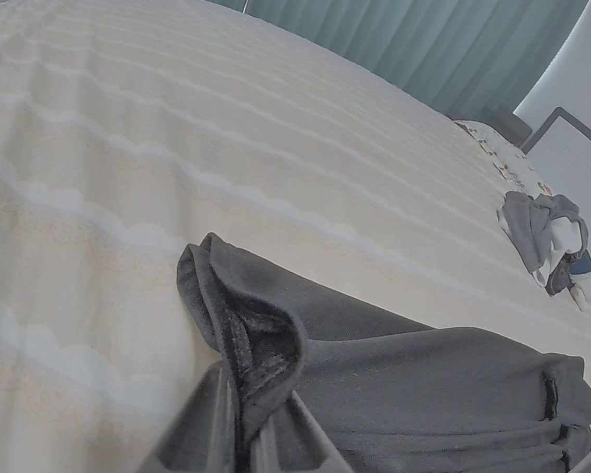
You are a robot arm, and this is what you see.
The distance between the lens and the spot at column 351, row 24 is 1.20 m.
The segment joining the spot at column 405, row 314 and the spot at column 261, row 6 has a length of 1.58 m.
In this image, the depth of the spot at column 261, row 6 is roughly 1.14 m.
